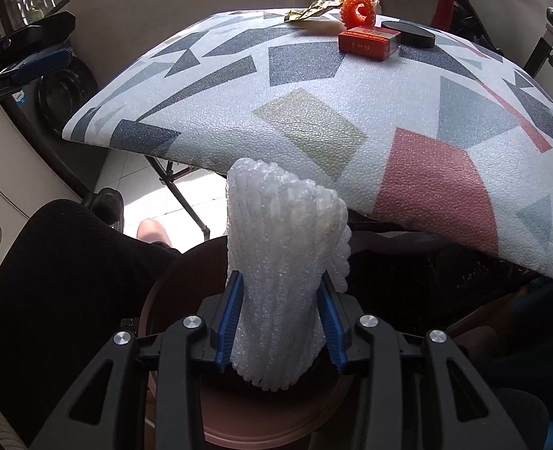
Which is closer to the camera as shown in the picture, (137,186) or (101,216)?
(101,216)

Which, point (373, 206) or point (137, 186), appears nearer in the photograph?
point (373, 206)

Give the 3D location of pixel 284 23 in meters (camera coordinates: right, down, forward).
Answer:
(0.014, -0.374, 0.323)

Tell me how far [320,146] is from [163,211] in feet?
2.557

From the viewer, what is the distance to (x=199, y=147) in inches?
6.32

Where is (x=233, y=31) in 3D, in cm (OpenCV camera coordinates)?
(-8.3, -36.4, 33.3)

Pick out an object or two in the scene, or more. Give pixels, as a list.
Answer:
- round brown bin (262, 415)
- white foam net sleeve (282, 250)

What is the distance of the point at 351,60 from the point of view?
0.652 ft

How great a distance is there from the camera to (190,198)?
2.606ft

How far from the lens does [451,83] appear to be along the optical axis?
0.165 meters

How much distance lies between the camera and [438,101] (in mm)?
148

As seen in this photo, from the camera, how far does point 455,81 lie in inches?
6.59

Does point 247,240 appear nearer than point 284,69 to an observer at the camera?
Yes

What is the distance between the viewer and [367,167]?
0.125 m

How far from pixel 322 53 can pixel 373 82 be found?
0.090 m

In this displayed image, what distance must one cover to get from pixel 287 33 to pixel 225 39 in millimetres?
112

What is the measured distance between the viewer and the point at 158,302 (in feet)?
0.870

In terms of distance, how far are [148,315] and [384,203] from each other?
0.277 meters
